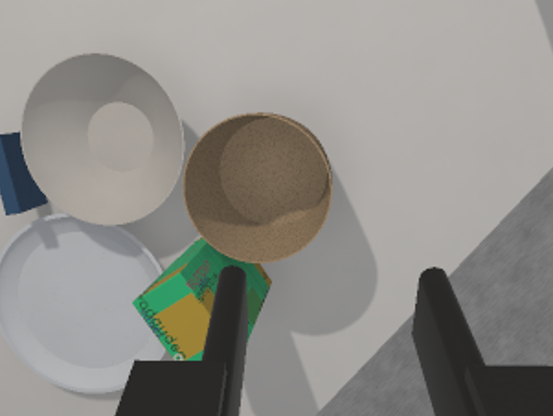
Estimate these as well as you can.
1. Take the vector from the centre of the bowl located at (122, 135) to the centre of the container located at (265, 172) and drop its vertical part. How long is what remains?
0.13 m.
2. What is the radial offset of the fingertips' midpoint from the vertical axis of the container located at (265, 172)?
0.06 m.
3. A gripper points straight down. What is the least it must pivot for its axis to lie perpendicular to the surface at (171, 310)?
0 deg.
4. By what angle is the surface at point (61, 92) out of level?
47 deg.
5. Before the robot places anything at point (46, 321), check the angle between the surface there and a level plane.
0 deg.
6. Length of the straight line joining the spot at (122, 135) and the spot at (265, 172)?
0.13 m.
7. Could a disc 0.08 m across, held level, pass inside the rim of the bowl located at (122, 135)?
Yes.
